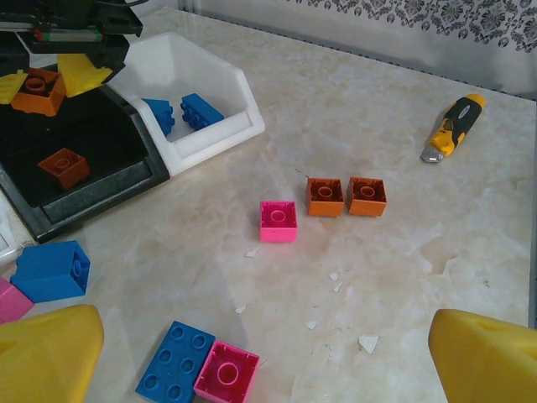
Turning the photo 90 degrees so its left edge becomes the bottom, would the large blue brick at (53,270) be above or below the gripper?
below

Which way would a fan aimed from the lone pink brick at (277,222) at the large blue brick at (53,270) push the air, left or right as seen by the camera?
left

